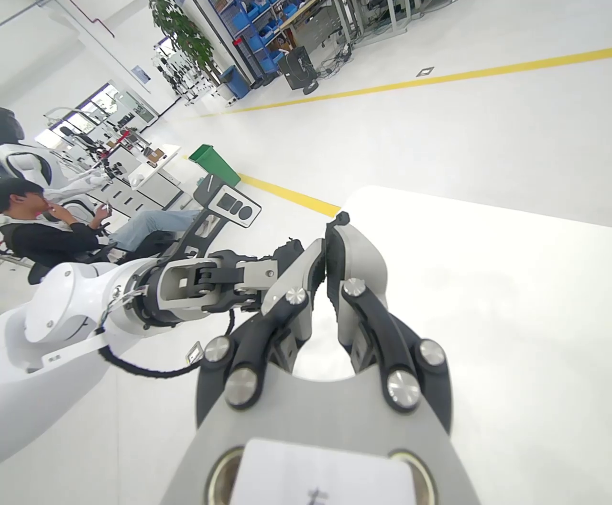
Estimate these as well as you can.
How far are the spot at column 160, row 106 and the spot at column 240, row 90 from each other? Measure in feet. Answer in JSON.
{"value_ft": 9.2}

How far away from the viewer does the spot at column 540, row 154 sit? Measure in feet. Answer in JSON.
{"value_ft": 3.6}

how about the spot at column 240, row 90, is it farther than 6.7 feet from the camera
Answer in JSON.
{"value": true}

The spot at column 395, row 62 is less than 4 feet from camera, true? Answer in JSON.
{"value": false}

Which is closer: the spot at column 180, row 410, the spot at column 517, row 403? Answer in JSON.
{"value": "spot at column 517, row 403"}

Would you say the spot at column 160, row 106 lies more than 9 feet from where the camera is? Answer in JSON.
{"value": true}

